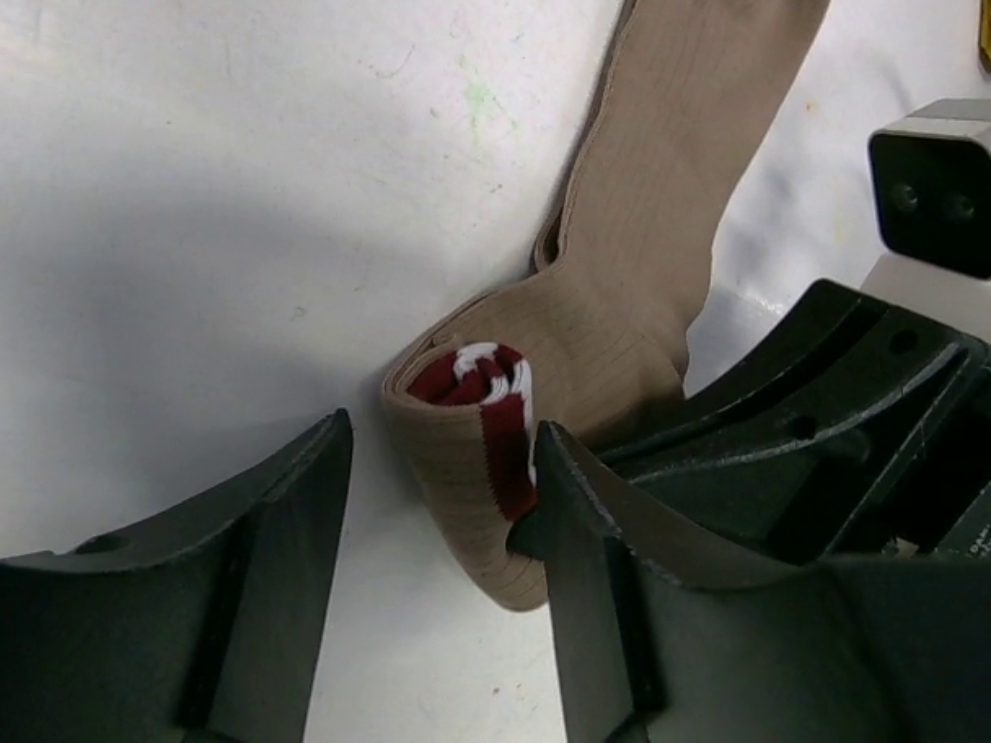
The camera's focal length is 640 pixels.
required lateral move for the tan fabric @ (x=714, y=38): right
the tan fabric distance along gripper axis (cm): 12
